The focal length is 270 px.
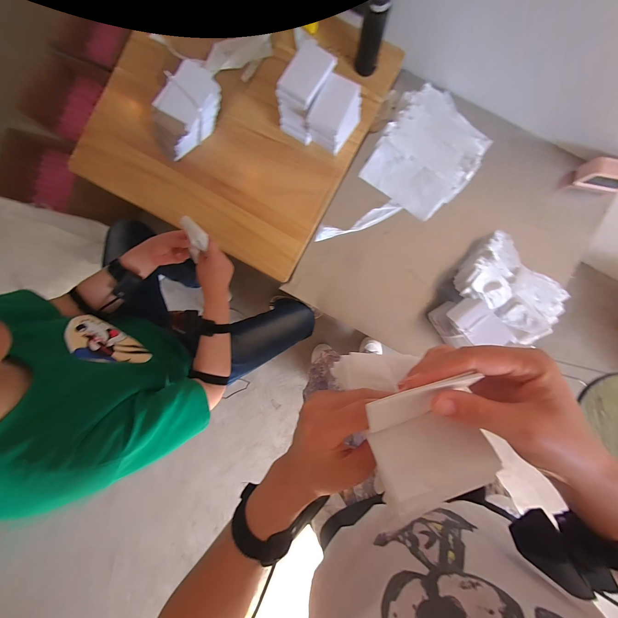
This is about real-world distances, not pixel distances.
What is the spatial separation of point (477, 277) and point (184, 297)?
128.3 centimetres

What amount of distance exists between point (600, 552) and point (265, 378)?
1299 millimetres

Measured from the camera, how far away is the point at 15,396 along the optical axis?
0.380 m

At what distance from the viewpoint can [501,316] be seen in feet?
2.649

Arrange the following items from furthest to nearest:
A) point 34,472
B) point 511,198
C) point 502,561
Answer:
point 511,198
point 34,472
point 502,561

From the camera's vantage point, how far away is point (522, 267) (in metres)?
0.820

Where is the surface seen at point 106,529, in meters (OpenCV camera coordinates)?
(-1.072, 1.168, 1.438)

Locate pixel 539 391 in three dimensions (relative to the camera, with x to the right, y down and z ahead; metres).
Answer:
(0.146, 0.053, 0.172)

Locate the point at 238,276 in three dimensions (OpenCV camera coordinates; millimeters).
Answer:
(-347, -159, 1330)

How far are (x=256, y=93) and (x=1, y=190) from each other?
107.2 cm

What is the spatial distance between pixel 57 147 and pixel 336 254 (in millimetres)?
1298

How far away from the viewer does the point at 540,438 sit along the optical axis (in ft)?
0.535

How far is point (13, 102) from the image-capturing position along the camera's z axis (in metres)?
1.052

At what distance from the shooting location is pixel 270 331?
817 mm

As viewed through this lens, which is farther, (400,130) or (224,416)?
(224,416)

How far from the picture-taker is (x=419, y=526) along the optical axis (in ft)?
0.772

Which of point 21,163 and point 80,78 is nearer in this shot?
point 21,163

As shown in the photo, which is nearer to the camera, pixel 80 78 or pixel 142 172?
pixel 142 172

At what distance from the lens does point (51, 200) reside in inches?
45.80

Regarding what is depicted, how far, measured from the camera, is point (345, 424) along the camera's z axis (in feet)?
0.691

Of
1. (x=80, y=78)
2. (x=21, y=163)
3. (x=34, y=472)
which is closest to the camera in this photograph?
(x=34, y=472)

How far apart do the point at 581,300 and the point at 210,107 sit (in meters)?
1.962

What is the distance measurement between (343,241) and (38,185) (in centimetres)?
129.5
